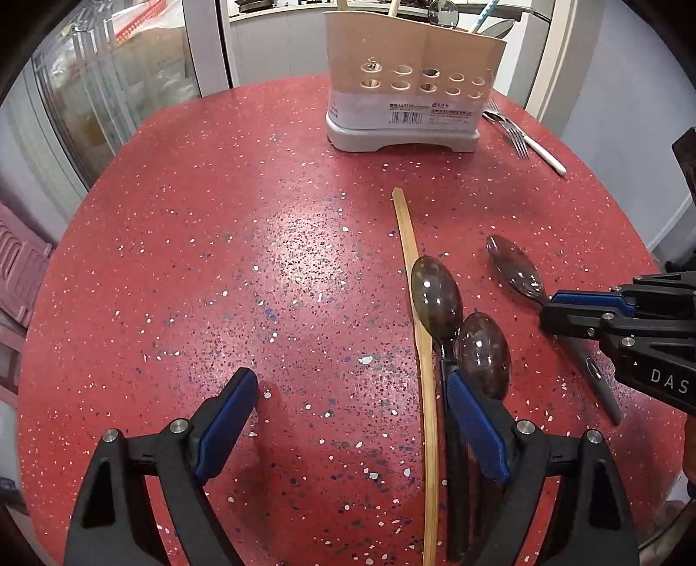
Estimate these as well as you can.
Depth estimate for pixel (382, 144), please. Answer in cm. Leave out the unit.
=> 21.2
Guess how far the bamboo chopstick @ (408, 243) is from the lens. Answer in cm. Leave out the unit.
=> 16.4
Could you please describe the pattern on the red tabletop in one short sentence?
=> The red tabletop is covered in small white, blue and dark speckles.
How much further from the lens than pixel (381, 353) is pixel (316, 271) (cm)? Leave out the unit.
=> 2.3
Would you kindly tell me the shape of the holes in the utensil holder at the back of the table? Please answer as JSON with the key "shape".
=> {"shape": "oval"}
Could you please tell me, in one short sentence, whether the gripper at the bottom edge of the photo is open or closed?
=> The gripper at the bottom edge is open.
